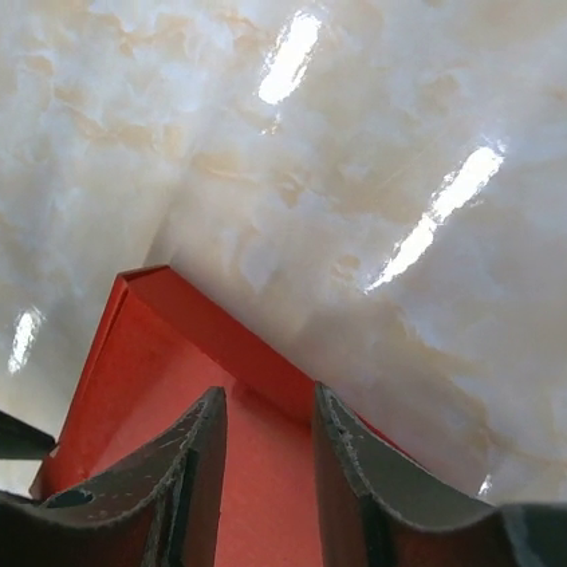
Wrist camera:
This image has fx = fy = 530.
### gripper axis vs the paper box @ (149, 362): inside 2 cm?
no

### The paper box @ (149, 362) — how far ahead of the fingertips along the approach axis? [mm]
19 mm

